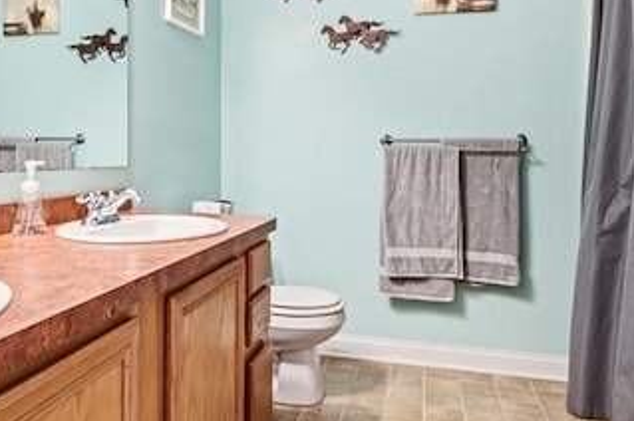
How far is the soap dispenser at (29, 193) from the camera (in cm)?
140.5
